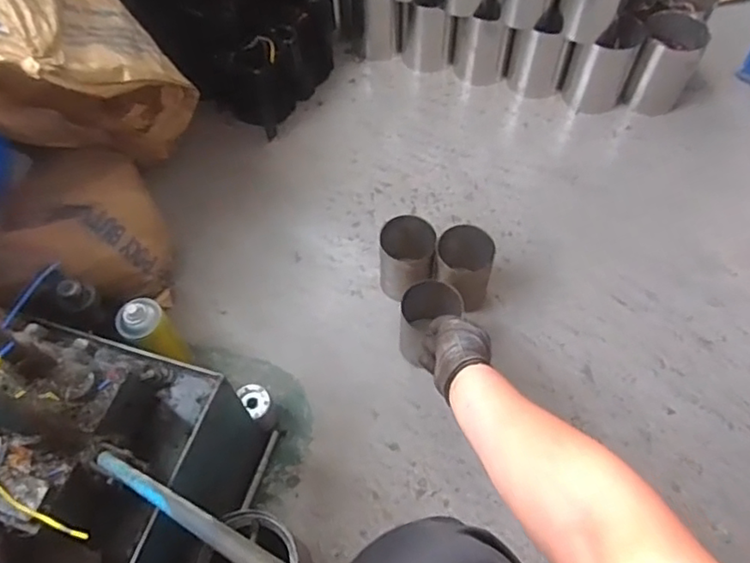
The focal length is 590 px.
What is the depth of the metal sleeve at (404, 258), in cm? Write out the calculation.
Opposite edges: (399, 215), (399, 301)
Real size ≈ 14.4 cm
Size in pixels = 301 − 215 = 86 px
Distance from the camera = focal length × real size ÷ size in pixels = 590 × 14.4 ÷ 86 = 98.8 cm
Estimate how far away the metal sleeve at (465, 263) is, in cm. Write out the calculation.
Opposite edges: (466, 224), (467, 312)
Real size ≈ 14.4 cm
Size in pixels = √((467 − 466)² + (312 − 224)²) = 88 px
Distance from the camera = focal length × real size ÷ size in pixels = 590 × 14.4 ÷ 88 = 96.5 cm
